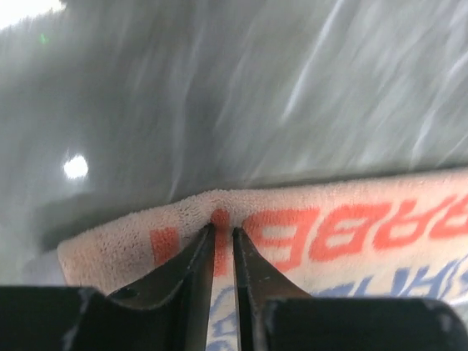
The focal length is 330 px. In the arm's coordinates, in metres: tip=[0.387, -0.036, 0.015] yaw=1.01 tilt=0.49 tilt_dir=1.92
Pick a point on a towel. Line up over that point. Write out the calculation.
Towel: pixel (415, 234)
Where the gripper would land: (221, 230)
Offset right in the image ≈ 0.120 m
Offset up in the image ≈ -0.026 m
Image right, in the arm's axes = (cos(yaw), sin(yaw)) = (cos(1.01), sin(1.01)) = (0.532, 0.847)
Image up, in the arm's axes = (-sin(yaw), cos(yaw)) = (-0.847, 0.532)
Move = offset right × image right + offset up × image up = 0.120 × (0.532, 0.847) + (-0.026) × (-0.847, 0.532) = (0.086, 0.088) m
New position = tip + move = (0.387, -0.036) + (0.086, 0.088) = (0.473, 0.052) m
Distance to move = √(0.086² + 0.088²) = 0.123 m
Lined up to begin with (within 0.02 m)? 0.123 ≥ 0.02, so no
